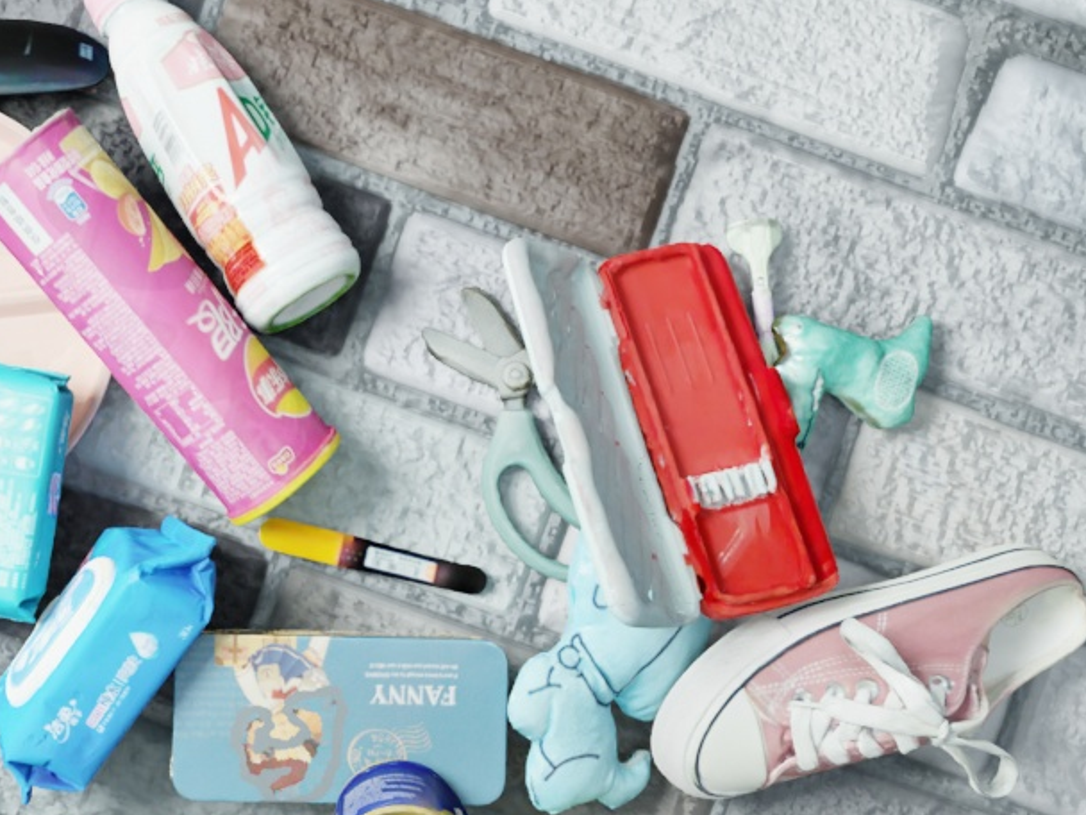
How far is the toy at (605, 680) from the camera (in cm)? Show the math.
Edge pixels: (582, 542), (552, 813)
True span ~ 14.1 cm
Span in the image = sqrt((582 - 552)**2 + (813 - 542)**2) = 273 px
Focal length ~ 1640 px
Distance = focal length * true span / span in the image = 1640 * 14.1 / 273 = 84.7 cm
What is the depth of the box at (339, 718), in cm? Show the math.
Edge pixels: (173, 716), (506, 722)
True span ~ 17.2 cm
Span in the image = sqrt((506 - 173)**2 + (722 - 716)**2) = 333 px
Distance = focal length * true span / span in the image = 1640 * 17.2 / 333 = 84.7 cm
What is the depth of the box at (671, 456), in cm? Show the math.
Edge pixels: (619, 255), (732, 619)
True span ~ 19.0 cm
Span in the image = sqrt((732 - 619)**2 + (619 - 255)**2) = 381 px
Distance = focal length * true span / span in the image = 1640 * 19.0 / 381 = 81.8 cm
